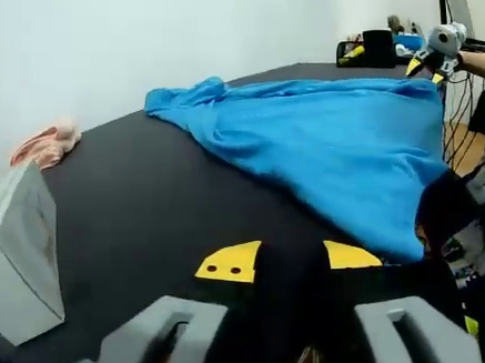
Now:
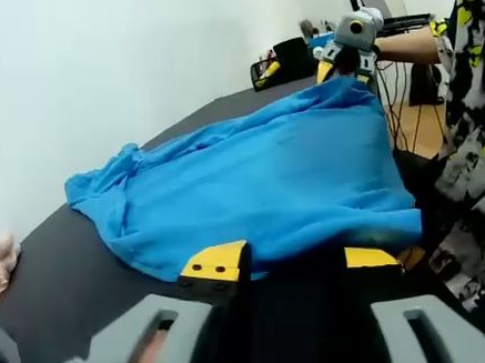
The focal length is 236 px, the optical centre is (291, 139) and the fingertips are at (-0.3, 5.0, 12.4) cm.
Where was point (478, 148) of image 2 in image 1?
out of view
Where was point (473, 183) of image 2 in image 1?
out of view
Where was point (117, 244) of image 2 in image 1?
[211, 143]
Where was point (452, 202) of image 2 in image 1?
[475, 203]
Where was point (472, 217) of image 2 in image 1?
out of view
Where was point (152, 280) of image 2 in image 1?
[242, 173]
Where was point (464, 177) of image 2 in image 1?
out of view
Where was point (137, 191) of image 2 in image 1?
[226, 111]
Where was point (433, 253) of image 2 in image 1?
[447, 241]
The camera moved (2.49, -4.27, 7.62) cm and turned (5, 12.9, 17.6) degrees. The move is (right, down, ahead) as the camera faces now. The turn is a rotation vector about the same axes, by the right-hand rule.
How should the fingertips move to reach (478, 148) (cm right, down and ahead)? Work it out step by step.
Same point in image 1: out of view, so can't triangulate
Estimated depth ≈ 23.0 cm
Right of the camera ≈ 24.0 cm
Down from the camera ≈ 1.1 cm
From the fingertips = (right, down, depth) - fingertips = (24.0, 1.1, 23.0) - (-0.3, 5.0, 12.4) = (24.3, -3.9, 10.6) cm
Is that point where the fingertips would close? no
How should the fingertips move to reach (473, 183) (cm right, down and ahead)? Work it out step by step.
Same point in image 1: out of view, so can't triangulate
Estimated depth ≈ 22.9 cm
Right of the camera ≈ 23.2 cm
Down from the camera ≈ 5.6 cm
From the fingertips = (right, down, depth) - fingertips = (23.2, 5.6, 22.9) - (-0.3, 5.0, 12.4) = (23.5, 0.6, 10.5) cm
Is that point where the fingertips would close? no
